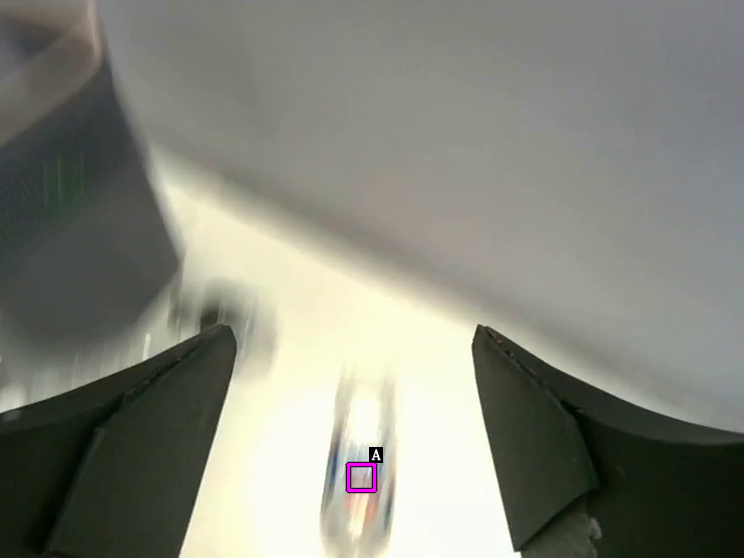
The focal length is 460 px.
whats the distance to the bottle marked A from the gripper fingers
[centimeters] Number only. 36.4
